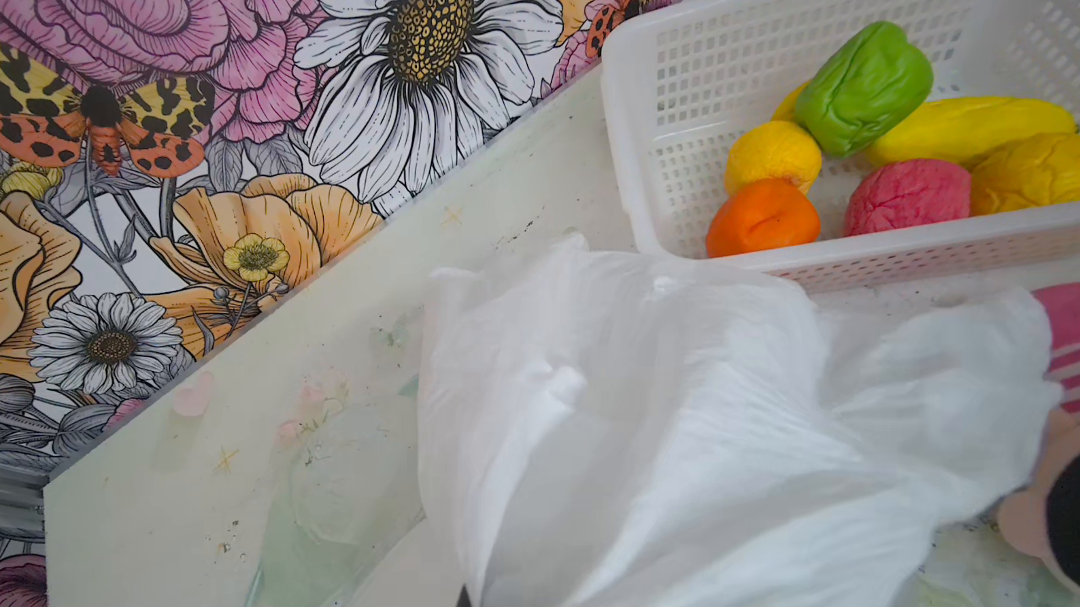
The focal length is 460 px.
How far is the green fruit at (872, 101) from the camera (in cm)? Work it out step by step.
Physical size ≈ 6.4 cm
Edge pixels: (833, 56), (894, 126)
Apparent size = sqrt((894 - 833)^2 + (126 - 56)^2) = 93 px
Distance = focal length * physical size / apparent size = 460 * 6.4 / 93 = 31.7 cm
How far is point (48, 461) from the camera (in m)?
0.525
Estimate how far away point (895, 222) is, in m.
0.313
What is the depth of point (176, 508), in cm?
44.3
